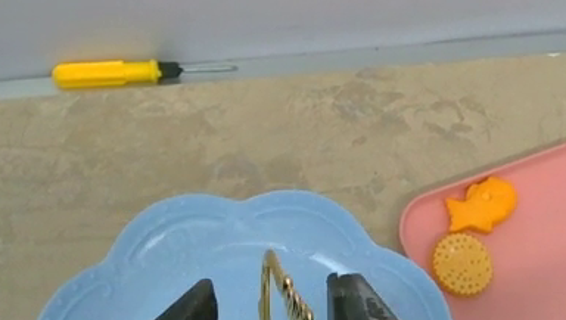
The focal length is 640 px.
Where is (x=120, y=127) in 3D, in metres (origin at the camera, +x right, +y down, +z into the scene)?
(-0.125, -0.025, 0.498)

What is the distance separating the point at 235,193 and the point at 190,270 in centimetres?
23.6

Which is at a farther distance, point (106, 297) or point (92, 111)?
point (92, 111)

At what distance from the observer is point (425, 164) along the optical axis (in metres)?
0.509

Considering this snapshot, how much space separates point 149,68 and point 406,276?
0.343 metres

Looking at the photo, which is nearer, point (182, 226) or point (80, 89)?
point (182, 226)

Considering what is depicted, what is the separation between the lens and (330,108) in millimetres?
526

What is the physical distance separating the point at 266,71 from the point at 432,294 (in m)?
0.333

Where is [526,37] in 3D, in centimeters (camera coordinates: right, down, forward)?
(22.9, -11.5, 58.6)

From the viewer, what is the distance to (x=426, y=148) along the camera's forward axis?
516 millimetres

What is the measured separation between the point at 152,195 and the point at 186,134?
0.188ft

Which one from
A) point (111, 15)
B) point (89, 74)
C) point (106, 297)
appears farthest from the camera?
point (89, 74)

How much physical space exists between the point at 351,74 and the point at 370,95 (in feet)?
0.085

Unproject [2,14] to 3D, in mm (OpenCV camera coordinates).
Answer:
(-198, -103, 460)

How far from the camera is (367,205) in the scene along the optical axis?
1.604 ft

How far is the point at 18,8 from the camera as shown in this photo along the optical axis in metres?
0.459

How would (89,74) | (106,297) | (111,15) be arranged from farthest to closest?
1. (89,74)
2. (111,15)
3. (106,297)

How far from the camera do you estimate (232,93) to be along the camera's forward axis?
0.524m

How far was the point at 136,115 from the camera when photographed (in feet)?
1.655

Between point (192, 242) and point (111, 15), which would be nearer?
point (192, 242)

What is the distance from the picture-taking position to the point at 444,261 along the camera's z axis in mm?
461

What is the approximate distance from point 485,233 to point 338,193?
0.118 m

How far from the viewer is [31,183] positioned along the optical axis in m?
0.469
